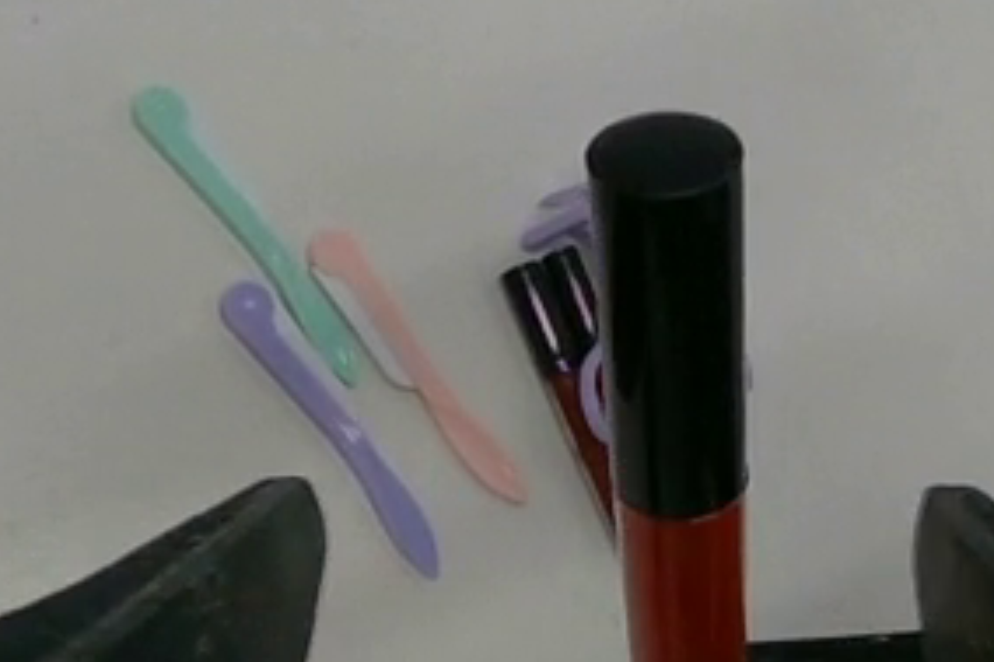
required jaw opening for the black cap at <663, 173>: 1.2 centimetres.
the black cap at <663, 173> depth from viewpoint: 10.7 centimetres.
